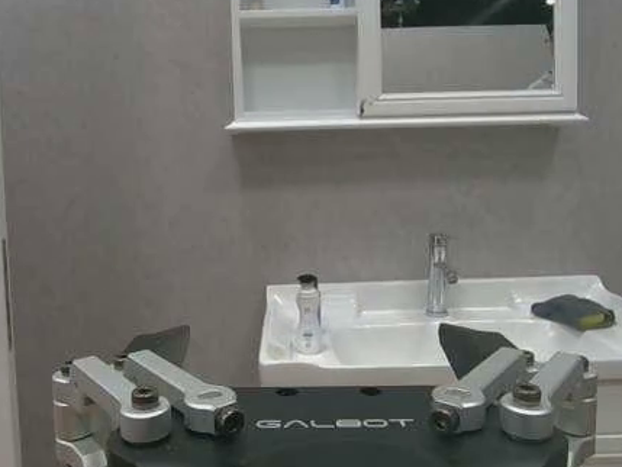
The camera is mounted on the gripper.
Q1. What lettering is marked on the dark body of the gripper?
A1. GALBOT

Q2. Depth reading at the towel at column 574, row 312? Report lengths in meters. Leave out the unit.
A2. 1.15

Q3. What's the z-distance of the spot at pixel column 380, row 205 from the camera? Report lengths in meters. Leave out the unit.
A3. 1.29

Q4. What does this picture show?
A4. A robot gripper is in front of a bathroom wall with a white sink, a chrome faucet, a bottle, a dark cloth and a white mirrored cabinet above.

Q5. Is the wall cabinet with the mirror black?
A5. No, the cabinet is white.

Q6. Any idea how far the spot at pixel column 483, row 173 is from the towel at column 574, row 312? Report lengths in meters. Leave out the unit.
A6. 0.35

